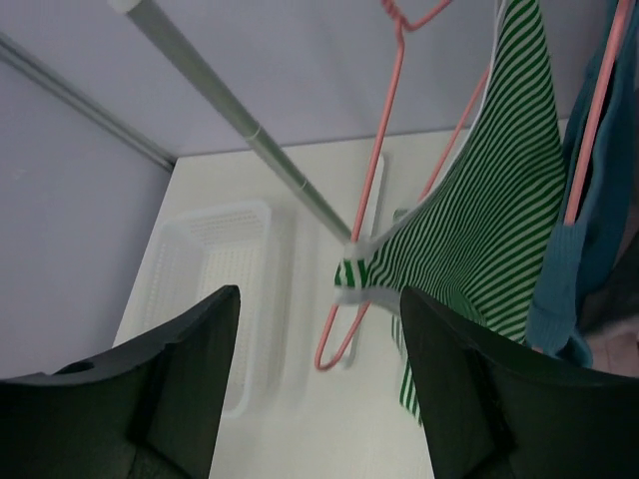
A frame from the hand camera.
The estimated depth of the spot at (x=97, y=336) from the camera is 85 centimeters.
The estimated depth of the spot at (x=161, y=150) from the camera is 95 centimeters.
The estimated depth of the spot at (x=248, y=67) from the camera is 62 centimeters.
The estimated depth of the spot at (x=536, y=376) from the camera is 7 centimeters.
